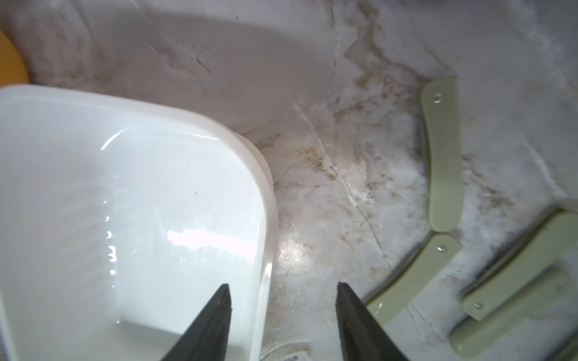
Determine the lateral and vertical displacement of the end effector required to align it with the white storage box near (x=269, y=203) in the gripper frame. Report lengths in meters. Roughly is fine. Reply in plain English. Roughly 0.01 m to the left and 0.04 m up.
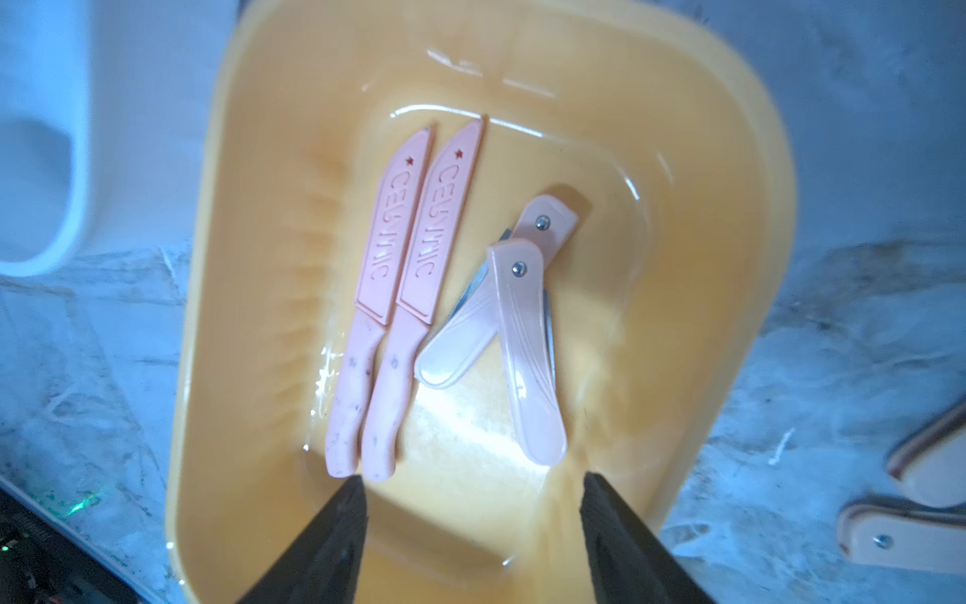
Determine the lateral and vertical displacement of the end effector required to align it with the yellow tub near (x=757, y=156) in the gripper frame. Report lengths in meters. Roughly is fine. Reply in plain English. Roughly 0.06 m to the right and 0.08 m up.
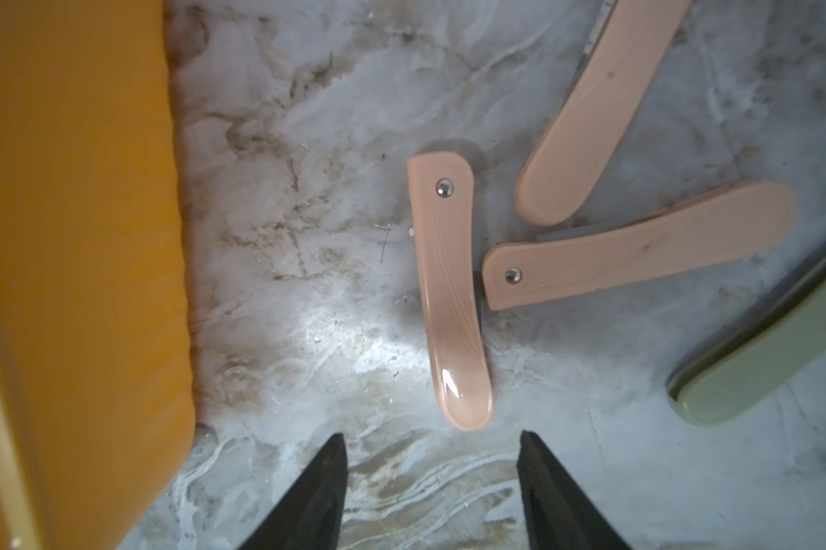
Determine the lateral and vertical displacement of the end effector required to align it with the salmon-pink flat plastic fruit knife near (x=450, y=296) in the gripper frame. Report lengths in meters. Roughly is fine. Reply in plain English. Roughly 0.00 m to the right and 0.03 m up.
